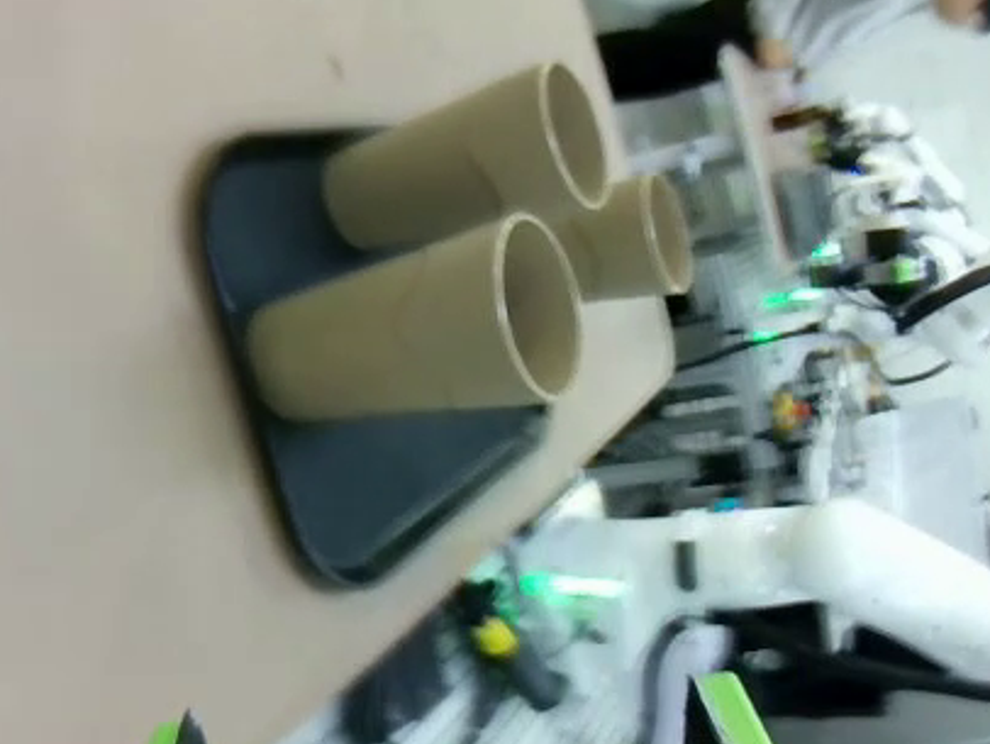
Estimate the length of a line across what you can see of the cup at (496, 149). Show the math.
Actual span ≈ 16.9 cm
Opposite edges: (324, 184), (597, 130)
Apparent span = √((597 − 324)² + (184 − 130)²) = 278 px
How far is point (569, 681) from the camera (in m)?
0.98
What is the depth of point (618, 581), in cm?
96.3
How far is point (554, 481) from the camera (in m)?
0.75
